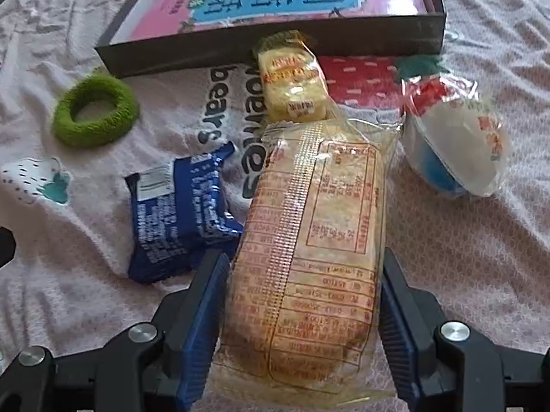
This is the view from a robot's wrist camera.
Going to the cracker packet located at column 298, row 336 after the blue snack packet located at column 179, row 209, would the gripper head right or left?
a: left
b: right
b: right
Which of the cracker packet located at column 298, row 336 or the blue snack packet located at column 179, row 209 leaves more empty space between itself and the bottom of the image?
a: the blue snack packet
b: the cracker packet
a: the blue snack packet
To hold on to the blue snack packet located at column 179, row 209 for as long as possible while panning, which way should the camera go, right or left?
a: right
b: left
b: left
